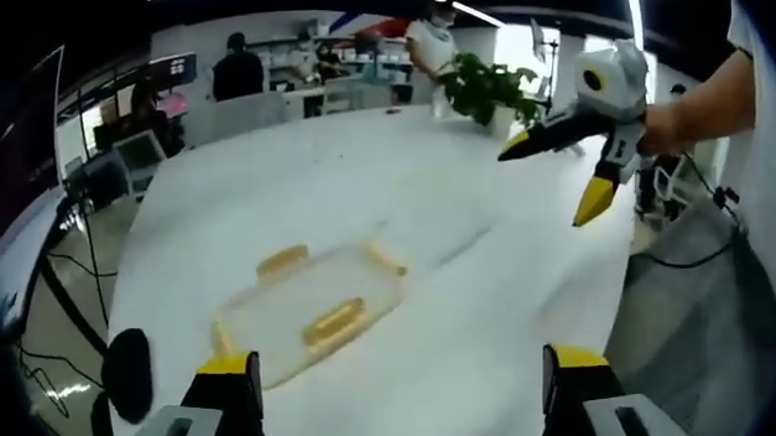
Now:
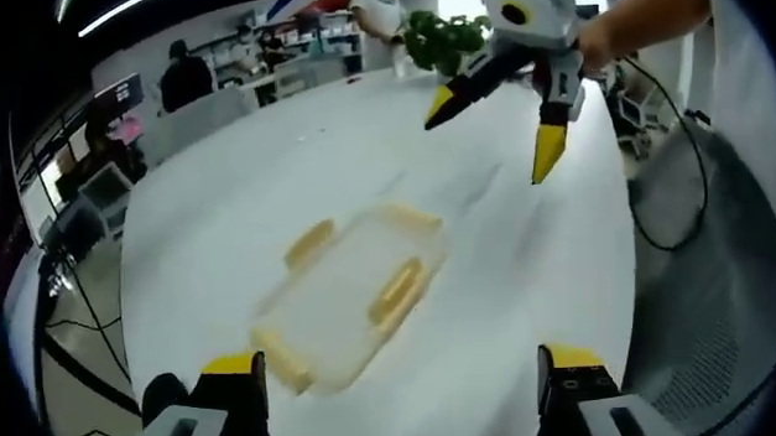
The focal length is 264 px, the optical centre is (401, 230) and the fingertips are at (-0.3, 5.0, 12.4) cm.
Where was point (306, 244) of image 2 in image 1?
[279, 261]
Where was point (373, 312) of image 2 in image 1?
[307, 335]
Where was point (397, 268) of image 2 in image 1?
[340, 303]
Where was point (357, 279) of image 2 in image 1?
[313, 302]
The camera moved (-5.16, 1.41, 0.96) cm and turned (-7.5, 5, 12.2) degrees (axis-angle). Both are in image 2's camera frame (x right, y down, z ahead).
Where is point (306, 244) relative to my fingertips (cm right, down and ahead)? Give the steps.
Same point in image 1: (279, 261)
Lens distortion: too large to triangulate
Depth by eye ≈ 22.0 cm
Right of the camera ≈ -8.3 cm
Down from the camera ≈ 1.2 cm
From the fingertips = (right, down, depth) - fingertips = (-8.3, 1.2, 22.0) - (-0.3, 5.0, 12.4) = (-8.0, -3.8, 9.6) cm
Would closing now pinch that exact spot? no
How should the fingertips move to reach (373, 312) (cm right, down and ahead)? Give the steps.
Same point in image 1: (307, 335)
Lens distortion: too large to triangulate
Depth by eye ≈ 16.9 cm
Right of the camera ≈ -1.9 cm
Down from the camera ≈ 5.5 cm
From the fingertips = (right, down, depth) - fingertips = (-1.9, 5.5, 16.9) - (-0.3, 5.0, 12.4) = (-1.6, 0.5, 4.5) cm
Would closing now pinch that exact spot? no
